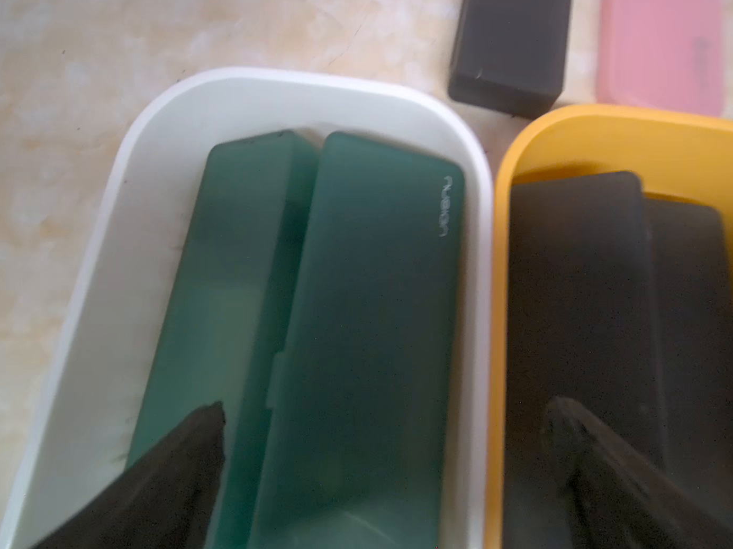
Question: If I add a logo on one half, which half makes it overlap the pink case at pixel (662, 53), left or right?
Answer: Right

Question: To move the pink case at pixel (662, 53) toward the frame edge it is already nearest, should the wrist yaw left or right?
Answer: Left

